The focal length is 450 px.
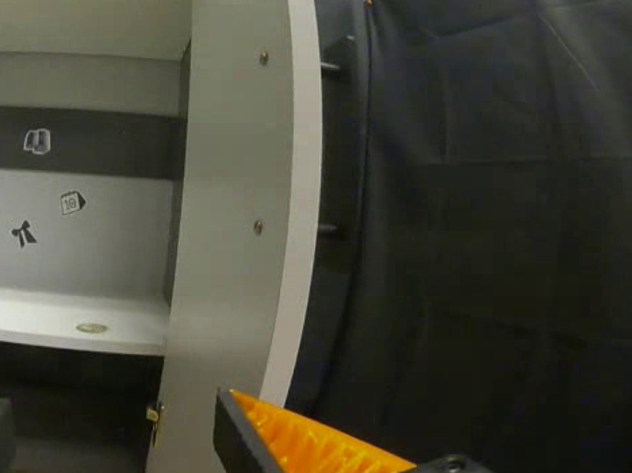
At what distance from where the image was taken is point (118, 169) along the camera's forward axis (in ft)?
1.993

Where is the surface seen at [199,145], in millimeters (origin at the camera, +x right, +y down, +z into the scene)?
(-100, -91, 364)

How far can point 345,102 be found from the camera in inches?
46.58

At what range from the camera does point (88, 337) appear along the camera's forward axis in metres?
0.402

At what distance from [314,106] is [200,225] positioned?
0.188m

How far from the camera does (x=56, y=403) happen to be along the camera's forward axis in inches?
22.64

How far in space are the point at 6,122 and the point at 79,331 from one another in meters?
0.409

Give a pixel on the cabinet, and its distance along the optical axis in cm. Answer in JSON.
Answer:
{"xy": [34, 15], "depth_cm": 40.1}

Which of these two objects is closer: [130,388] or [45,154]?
[45,154]

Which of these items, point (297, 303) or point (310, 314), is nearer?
point (297, 303)

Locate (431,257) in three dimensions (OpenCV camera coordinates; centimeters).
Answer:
(29.9, 6.0, 108.0)

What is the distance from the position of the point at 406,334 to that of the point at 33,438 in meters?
0.885

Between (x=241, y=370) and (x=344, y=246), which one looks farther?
(x=344, y=246)

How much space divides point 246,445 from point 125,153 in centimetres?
60.7

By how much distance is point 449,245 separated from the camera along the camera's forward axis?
1.047 meters

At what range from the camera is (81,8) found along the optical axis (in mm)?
411

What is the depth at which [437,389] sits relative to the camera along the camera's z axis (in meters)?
1.016

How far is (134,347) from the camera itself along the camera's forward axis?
0.425 meters
